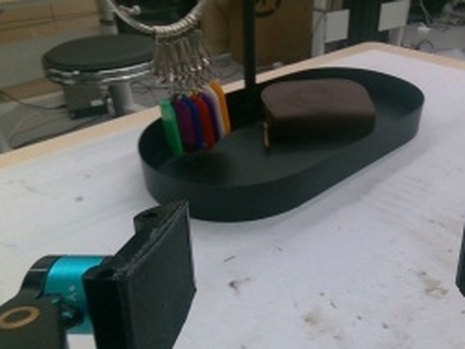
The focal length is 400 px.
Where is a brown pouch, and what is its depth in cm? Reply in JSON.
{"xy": [315, 108], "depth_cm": 37.7}
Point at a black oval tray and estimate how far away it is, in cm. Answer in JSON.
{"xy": [243, 171], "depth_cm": 33.9}
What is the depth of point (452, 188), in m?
0.322
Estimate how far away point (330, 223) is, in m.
0.284
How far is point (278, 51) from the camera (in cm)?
256.4
